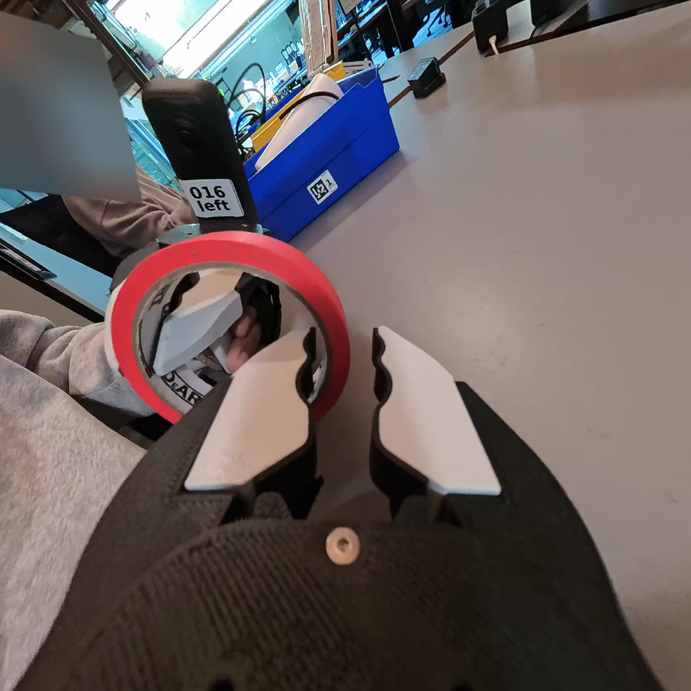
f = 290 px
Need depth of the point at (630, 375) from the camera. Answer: Approximately 0.130 metres.
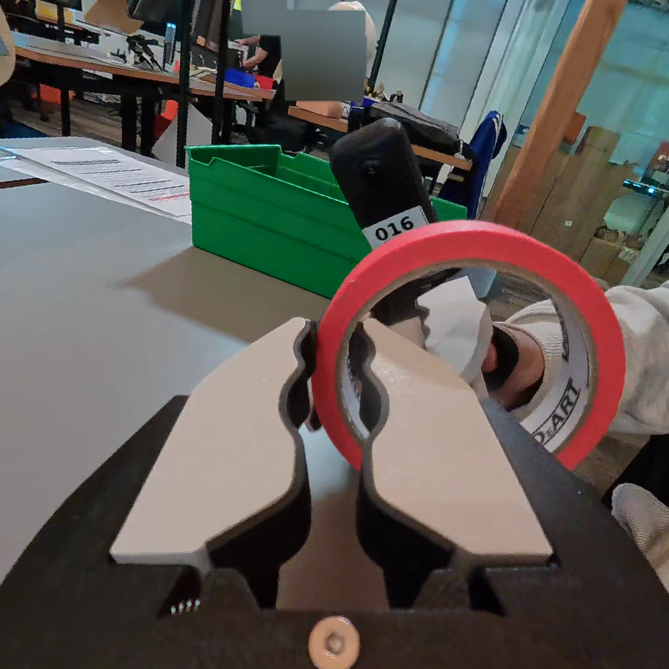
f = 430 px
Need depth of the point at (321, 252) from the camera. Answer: Approximately 0.436 metres.
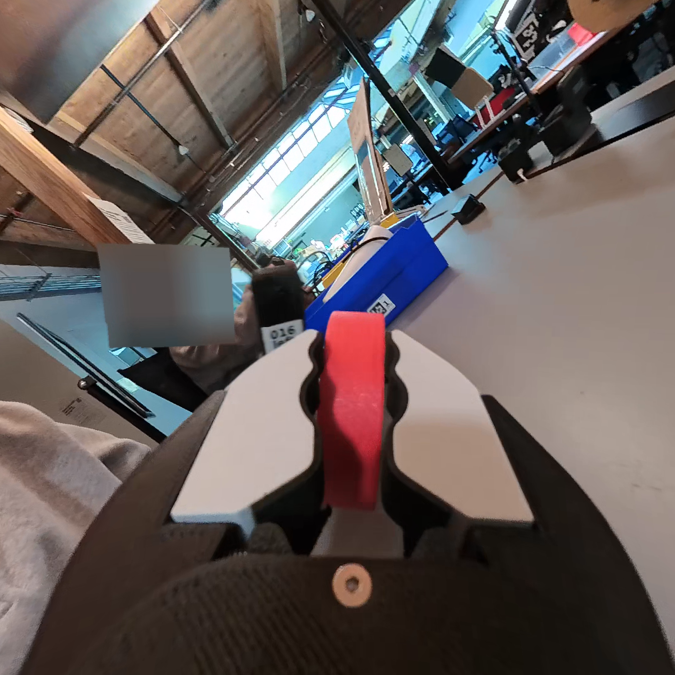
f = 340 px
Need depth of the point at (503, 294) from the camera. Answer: Approximately 0.341 metres.
